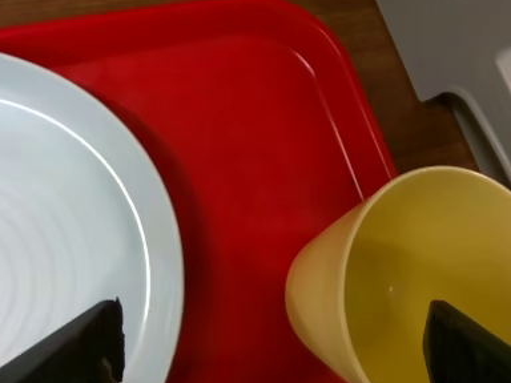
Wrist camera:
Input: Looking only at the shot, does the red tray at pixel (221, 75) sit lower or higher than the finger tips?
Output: The red tray at pixel (221, 75) is higher in the shot.
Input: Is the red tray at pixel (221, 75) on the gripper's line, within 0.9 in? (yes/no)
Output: no
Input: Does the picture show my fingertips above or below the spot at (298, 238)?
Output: In the picture, the fingertips are below the spot at (298, 238).
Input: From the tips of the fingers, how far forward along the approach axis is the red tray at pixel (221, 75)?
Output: 5.5 in more.
